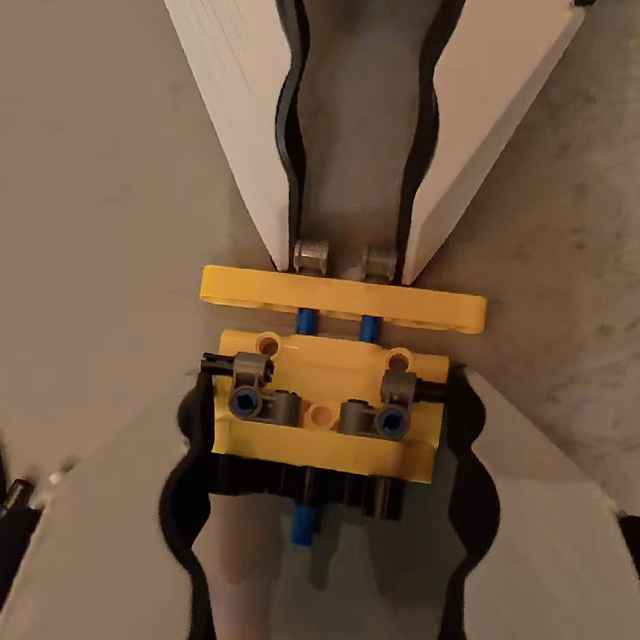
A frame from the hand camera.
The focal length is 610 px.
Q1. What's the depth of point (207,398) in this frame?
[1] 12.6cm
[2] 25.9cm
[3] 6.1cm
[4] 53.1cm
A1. [1] 12.6cm

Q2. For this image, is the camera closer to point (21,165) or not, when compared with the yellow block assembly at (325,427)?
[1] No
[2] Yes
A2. [1] No

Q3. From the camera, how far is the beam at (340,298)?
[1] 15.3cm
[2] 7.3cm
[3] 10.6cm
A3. [1] 15.3cm

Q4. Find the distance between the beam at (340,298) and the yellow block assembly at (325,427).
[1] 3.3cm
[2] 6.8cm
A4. [1] 3.3cm

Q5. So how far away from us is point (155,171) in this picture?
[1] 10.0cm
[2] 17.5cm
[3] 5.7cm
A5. [2] 17.5cm

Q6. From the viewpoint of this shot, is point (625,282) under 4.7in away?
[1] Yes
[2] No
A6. [2] No

